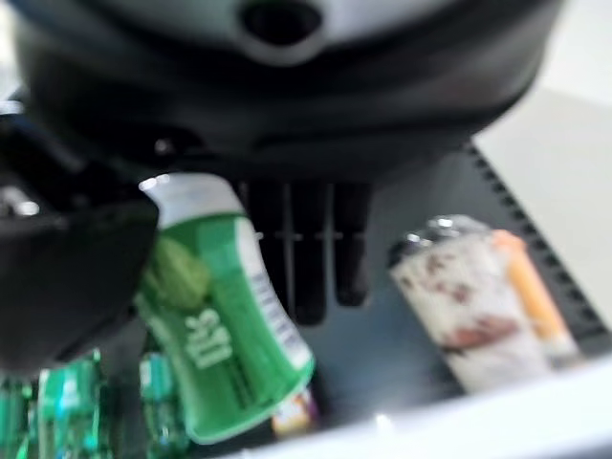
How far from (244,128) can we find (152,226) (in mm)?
50

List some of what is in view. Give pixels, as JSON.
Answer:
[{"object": "white lid", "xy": [195, 198]}, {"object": "white-and-brown patterned cup", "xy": [459, 306]}]

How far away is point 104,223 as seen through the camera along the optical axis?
61mm

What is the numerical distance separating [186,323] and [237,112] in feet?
0.25

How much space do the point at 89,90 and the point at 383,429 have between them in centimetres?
24.0

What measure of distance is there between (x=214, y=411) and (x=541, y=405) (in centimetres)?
17.9

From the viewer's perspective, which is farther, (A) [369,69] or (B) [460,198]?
(B) [460,198]

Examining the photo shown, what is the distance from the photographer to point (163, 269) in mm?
71

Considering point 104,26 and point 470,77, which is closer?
point 104,26

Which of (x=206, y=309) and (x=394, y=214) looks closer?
(x=206, y=309)

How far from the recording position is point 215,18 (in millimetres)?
73

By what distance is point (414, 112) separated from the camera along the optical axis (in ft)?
0.41

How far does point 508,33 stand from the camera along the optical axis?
0.11 metres

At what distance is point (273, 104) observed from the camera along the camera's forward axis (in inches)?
4.21

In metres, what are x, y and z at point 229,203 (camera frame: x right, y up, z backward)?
(-0.020, 0.010, -0.077)

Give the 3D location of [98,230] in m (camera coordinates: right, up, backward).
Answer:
(-0.043, 0.002, -0.061)

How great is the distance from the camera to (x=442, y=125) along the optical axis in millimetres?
138

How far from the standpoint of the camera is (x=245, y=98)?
97 mm
